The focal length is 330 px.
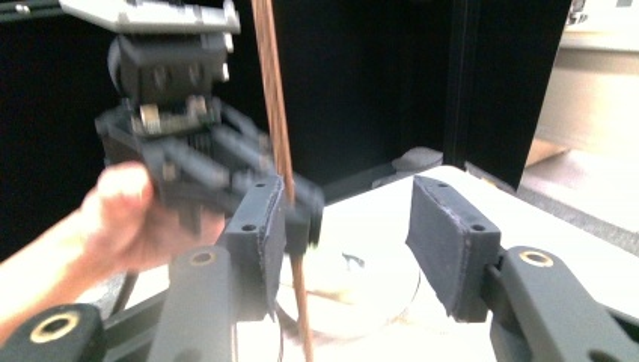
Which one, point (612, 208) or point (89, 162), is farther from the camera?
point (612, 208)

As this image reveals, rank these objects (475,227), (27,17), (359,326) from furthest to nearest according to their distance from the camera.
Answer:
(27,17) → (359,326) → (475,227)

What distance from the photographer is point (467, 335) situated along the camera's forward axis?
13.18 inches

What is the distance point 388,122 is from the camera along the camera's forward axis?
1.67m

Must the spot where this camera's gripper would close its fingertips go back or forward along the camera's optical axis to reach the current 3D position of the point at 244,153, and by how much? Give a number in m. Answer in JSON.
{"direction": "forward", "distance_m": 0.072}

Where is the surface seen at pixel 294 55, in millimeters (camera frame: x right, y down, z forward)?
(-92, -496, 1285)

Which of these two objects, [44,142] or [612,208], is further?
[612,208]

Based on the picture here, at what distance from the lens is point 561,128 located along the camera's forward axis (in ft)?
4.88

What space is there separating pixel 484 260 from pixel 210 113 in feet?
0.57

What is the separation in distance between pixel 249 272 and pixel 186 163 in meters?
0.09

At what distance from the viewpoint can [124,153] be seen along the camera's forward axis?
0.17 metres

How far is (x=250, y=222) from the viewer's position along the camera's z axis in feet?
0.26

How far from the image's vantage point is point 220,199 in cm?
14.8

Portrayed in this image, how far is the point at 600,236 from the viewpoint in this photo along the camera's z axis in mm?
1305

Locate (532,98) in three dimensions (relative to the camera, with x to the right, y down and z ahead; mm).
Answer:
(800, -307, 1209)

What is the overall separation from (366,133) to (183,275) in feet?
5.28

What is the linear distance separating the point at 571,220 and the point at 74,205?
1.97 metres

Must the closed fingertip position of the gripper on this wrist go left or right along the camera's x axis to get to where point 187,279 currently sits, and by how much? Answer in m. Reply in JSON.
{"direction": "left", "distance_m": 0.035}

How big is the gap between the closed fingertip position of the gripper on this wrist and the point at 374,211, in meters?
0.45

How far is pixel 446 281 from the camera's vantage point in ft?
0.26

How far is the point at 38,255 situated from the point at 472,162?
1.66 m

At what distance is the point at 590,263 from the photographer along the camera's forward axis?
393 millimetres

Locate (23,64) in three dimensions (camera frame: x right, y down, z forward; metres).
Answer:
(-0.824, -0.327, 0.908)

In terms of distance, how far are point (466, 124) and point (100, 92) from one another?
1.48m

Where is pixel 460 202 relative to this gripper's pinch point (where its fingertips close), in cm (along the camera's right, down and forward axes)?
(2.7, -0.3, -3.1)

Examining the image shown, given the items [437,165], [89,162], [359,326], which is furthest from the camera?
[437,165]

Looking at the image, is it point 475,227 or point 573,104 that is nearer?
point 475,227
